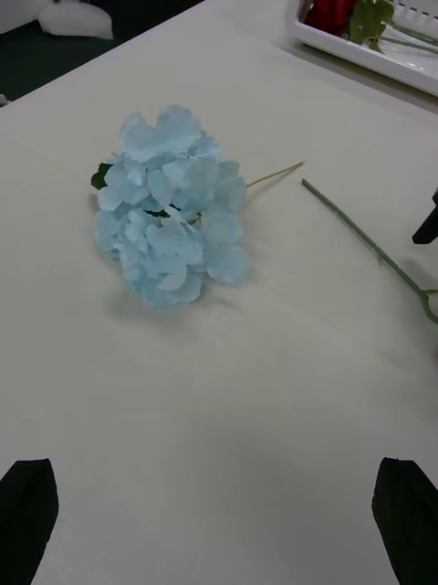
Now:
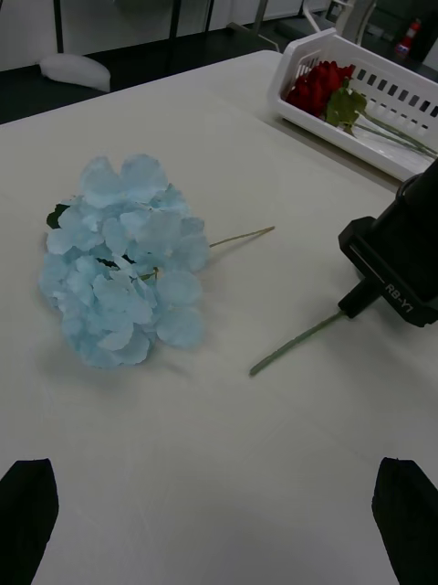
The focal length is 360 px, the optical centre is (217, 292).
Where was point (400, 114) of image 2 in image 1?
[433, 17]
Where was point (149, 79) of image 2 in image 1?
[152, 18]
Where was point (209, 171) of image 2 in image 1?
[233, 112]
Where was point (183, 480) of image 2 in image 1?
[245, 394]
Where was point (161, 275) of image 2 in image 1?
[205, 219]
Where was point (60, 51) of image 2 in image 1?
[57, 2]
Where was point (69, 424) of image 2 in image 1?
[143, 356]
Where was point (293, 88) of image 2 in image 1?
[311, 6]
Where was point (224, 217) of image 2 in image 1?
[254, 157]
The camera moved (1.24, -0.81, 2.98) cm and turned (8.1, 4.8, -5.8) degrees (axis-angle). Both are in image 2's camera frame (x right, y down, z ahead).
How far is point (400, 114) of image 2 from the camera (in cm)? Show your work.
Same point in image 1: (433, 17)
Lens distortion: small
Corrected for the turn = (433, 17) rotated by (-8.1, -4.8, 5.8) degrees = (399, 118)
Disparity in y = 118 - 114 = 4 px, too small to triangulate
Depth by eye ≈ 77.3 cm
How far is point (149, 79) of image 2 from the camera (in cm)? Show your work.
Same point in image 1: (152, 18)
Lens distortion: too large to triangulate
Depth by eye ≈ 230.8 cm
